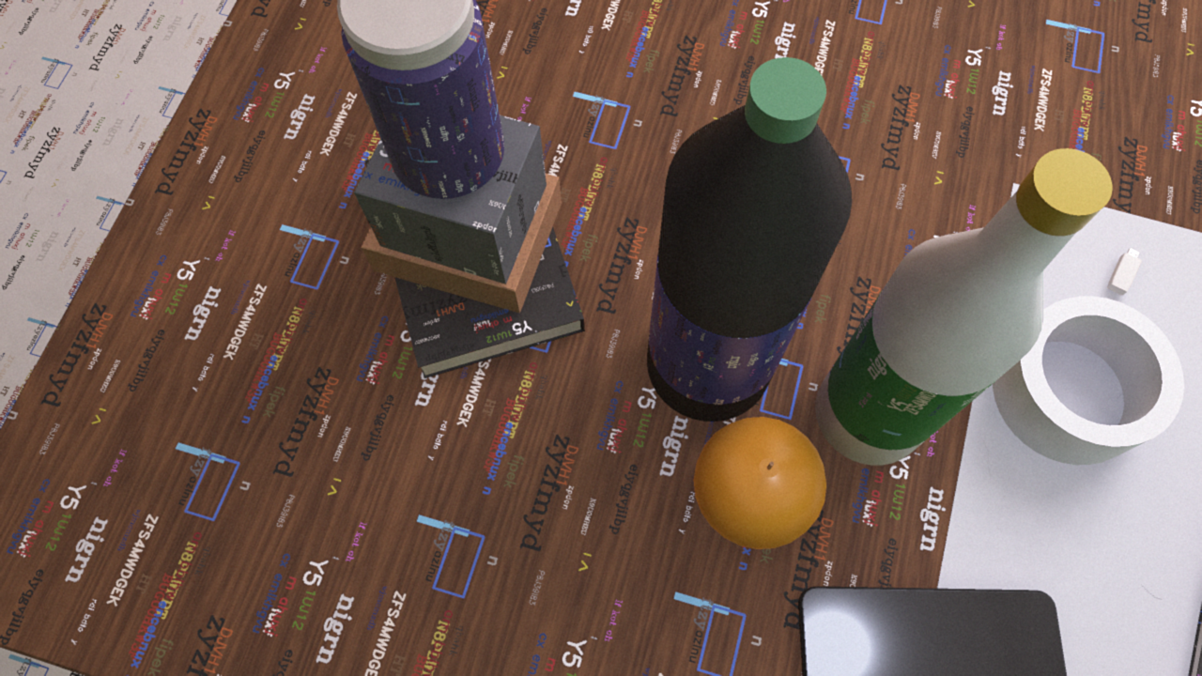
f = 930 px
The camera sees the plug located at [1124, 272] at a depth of 66.9 cm.
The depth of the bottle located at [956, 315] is 43.7 cm.
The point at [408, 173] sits 53.0 cm from the camera.
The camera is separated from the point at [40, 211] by 162.7 cm.
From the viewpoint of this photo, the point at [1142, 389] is 62.0 cm away.
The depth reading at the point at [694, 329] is 50.4 cm.
